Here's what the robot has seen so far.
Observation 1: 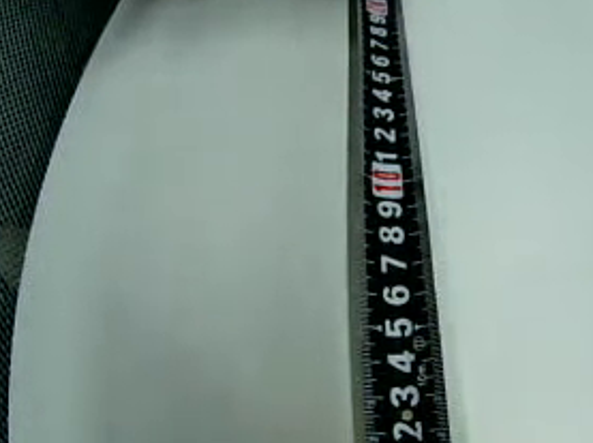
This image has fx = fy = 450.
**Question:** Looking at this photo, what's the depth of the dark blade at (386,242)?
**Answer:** Its depth is about 13.4 cm.

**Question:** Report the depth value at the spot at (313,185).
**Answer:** The depth is 16.5 cm.

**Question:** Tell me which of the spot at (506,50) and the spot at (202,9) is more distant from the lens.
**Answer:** Looks like the spot at (202,9).

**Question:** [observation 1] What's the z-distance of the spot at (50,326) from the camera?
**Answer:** Estimated at 17.4 cm.

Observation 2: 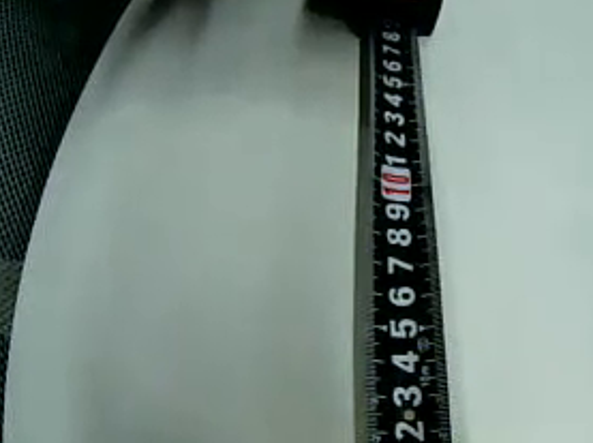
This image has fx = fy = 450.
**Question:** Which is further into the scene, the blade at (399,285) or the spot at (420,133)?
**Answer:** The more distant is the spot at (420,133).

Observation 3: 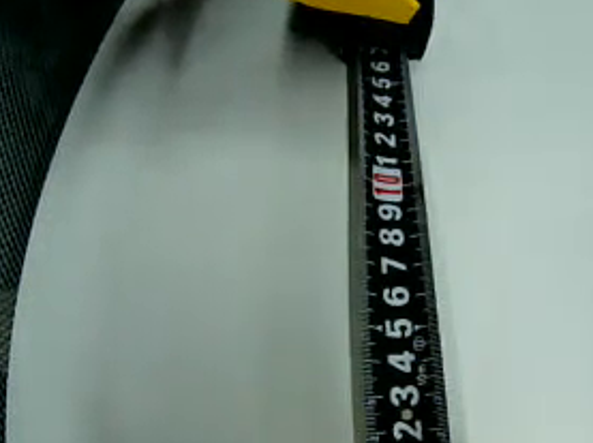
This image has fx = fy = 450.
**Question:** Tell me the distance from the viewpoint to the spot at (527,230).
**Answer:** 13.8 cm or so.

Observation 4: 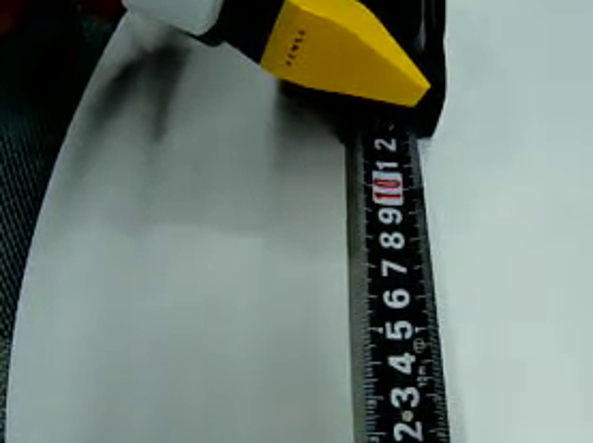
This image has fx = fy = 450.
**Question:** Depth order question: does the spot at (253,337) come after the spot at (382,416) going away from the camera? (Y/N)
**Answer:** Y

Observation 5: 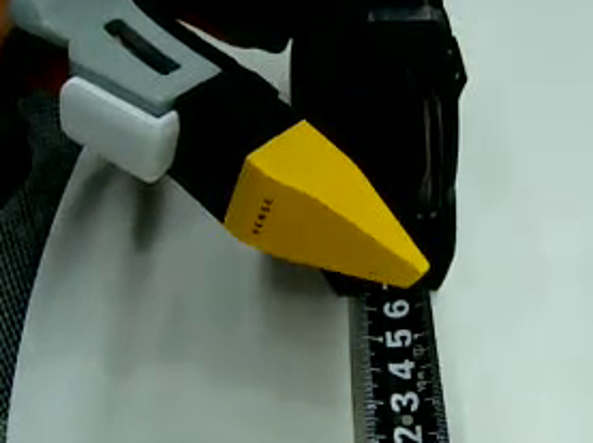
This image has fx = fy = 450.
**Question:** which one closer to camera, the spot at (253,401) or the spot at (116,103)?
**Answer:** I'd say the spot at (116,103).

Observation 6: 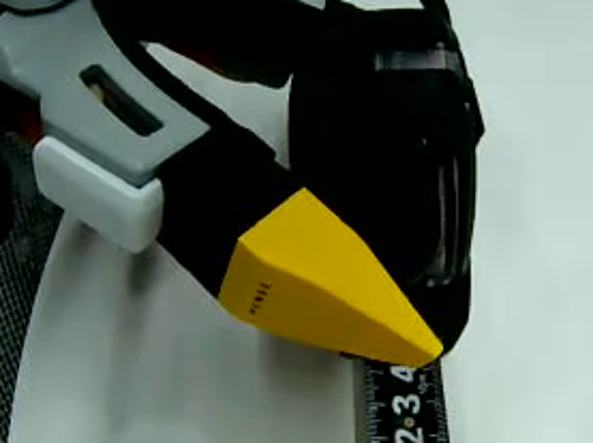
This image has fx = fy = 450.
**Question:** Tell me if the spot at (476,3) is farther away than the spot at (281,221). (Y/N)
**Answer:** Y

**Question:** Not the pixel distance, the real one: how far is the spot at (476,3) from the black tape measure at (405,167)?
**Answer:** I'd say 20.9 cm.

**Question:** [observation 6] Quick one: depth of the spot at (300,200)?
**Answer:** It's roughly 10.1 cm from the lens.

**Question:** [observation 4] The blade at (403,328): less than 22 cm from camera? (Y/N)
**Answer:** Y

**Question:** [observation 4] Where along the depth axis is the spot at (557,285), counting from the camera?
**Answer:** It's about 13.1 cm away.

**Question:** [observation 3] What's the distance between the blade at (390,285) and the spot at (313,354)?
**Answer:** That's roughly 3.5 cm.

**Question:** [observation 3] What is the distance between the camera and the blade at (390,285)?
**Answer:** 12.6 cm.

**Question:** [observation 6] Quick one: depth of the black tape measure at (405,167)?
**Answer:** 10.7 cm or so.

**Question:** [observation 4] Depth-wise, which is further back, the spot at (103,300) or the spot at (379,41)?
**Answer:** The spot at (103,300) lies farther out.

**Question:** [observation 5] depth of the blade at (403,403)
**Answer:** Maybe 11.5 cm.

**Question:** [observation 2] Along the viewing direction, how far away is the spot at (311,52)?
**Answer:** The spot at (311,52) sits about 19.5 cm away.

